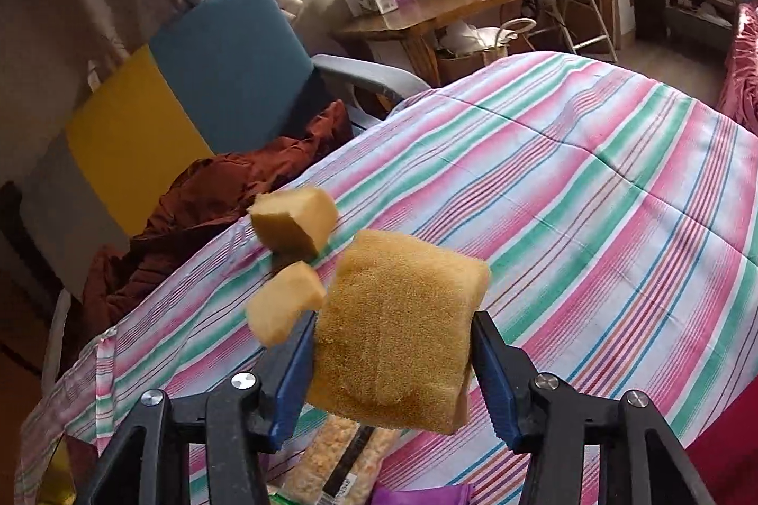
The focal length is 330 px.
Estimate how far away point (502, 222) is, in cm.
26.7
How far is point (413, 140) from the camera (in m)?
0.388
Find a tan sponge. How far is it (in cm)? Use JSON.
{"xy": [293, 221], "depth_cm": 29.2}
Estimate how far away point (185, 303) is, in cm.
33.9
